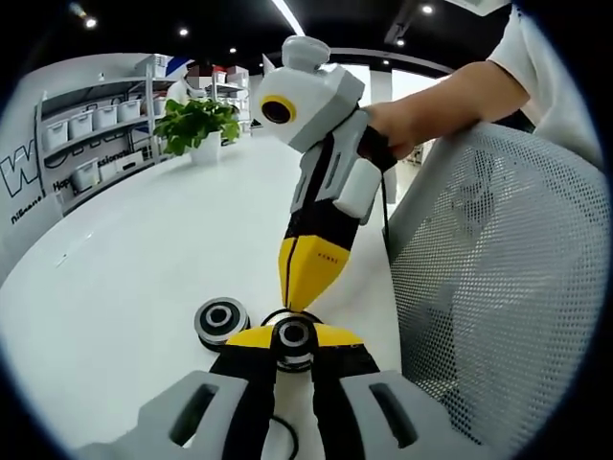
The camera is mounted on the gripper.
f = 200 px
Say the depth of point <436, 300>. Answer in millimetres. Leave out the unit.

140

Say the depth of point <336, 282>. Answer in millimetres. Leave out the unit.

187

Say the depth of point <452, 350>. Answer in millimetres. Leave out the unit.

100

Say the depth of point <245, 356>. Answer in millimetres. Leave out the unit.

71

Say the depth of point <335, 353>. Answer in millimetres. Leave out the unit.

76

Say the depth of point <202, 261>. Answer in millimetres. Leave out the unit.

214

